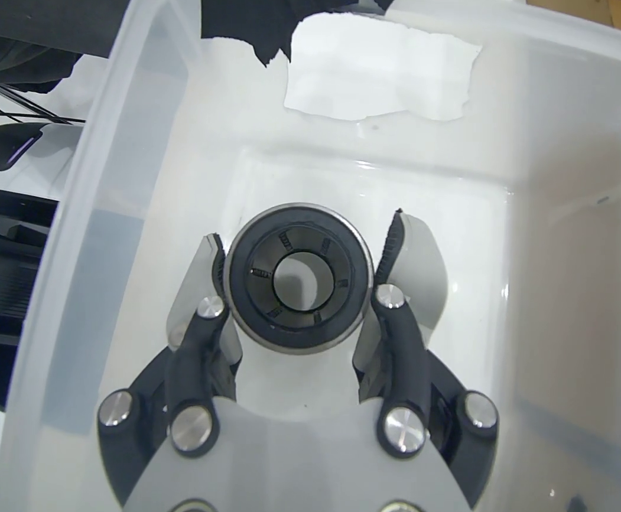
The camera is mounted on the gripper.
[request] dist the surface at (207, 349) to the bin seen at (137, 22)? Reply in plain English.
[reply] Somewhere around 10.0 centimeters.
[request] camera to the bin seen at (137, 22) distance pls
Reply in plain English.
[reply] I'd estimate 7.8 centimeters.
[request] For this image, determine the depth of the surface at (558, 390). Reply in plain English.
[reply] Close to 12.3 centimeters.
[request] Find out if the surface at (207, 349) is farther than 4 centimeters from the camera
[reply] yes
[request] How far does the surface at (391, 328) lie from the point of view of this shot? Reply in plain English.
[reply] Around 8.2 centimeters.
